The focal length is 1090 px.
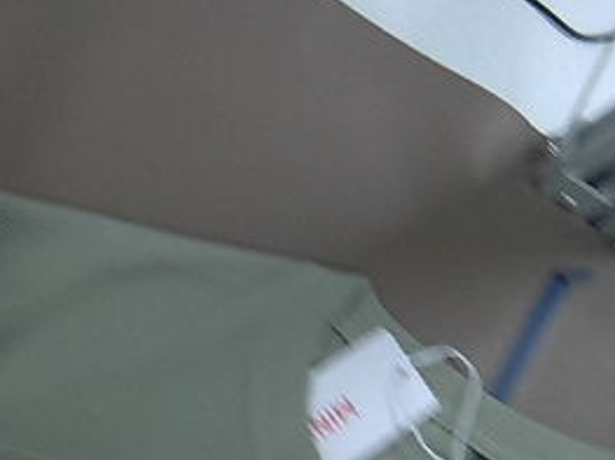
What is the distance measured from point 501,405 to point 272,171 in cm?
13.8

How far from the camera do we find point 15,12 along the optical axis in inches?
17.59

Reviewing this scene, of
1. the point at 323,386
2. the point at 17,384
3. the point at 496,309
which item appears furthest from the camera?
the point at 496,309

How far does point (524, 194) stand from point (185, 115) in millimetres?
157

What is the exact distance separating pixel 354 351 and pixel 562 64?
0.293 m

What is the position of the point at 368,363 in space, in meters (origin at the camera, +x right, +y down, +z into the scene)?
(0.025, 0.055, 0.445)

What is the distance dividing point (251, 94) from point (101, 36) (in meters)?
0.067

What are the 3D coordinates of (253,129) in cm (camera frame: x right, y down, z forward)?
(-2.3, -4.2, 46.5)

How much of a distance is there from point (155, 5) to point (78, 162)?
0.267 ft

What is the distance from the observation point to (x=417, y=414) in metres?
0.445

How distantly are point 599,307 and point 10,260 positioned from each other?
25.7 centimetres

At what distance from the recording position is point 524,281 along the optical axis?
48.4 centimetres

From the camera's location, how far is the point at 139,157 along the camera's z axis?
44.3cm

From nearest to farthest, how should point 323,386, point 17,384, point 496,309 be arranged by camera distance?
point 17,384 → point 323,386 → point 496,309

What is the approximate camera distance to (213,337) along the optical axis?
16.82 inches

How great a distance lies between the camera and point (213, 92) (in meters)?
0.465

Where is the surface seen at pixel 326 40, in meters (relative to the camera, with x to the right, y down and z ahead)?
(0.008, -0.084, 0.492)

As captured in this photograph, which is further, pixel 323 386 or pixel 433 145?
pixel 433 145

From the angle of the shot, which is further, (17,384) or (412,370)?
(412,370)

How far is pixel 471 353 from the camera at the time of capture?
463 millimetres

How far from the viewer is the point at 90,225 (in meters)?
0.427

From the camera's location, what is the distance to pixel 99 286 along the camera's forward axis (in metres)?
0.419

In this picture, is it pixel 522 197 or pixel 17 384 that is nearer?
pixel 17 384
